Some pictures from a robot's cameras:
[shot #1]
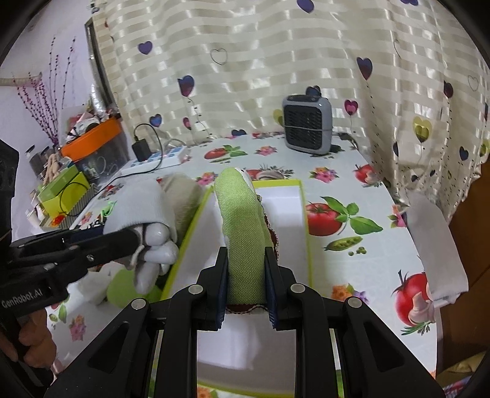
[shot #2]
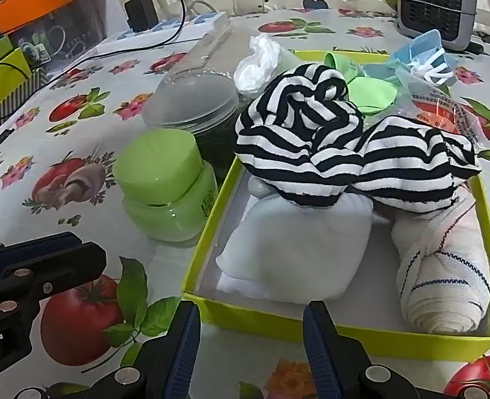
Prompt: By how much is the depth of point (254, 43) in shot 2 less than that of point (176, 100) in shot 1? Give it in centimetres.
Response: 30.1

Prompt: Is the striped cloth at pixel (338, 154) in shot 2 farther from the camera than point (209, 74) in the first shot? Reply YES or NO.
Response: NO

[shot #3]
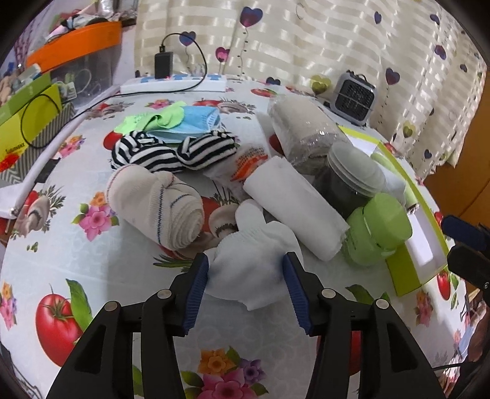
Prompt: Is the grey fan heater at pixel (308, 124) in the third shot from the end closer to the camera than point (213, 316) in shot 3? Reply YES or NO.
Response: NO

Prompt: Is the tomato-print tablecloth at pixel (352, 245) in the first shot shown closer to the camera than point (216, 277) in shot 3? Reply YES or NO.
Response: NO

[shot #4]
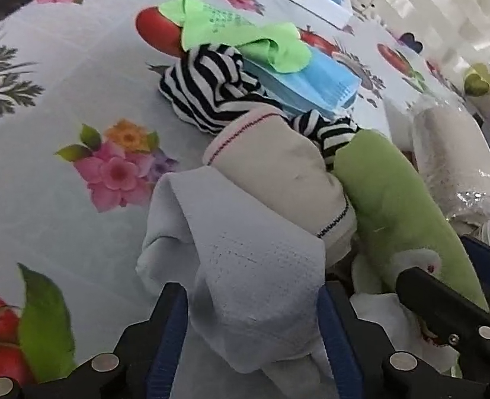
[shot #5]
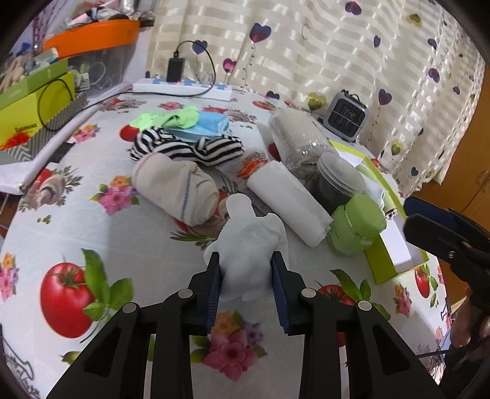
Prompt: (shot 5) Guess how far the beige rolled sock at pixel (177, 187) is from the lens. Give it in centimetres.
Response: 14.1

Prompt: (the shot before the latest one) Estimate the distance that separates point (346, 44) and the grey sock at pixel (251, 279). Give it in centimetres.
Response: 37.3

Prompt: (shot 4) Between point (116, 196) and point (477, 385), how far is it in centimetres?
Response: 15.7

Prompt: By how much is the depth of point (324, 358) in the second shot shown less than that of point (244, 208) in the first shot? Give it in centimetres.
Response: 3.7

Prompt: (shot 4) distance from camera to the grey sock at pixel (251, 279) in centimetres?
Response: 11.8

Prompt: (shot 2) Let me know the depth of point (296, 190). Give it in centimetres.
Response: 14.6

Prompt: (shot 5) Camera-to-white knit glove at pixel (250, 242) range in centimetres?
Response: 10.7

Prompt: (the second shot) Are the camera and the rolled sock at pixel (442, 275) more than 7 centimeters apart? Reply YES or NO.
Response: YES

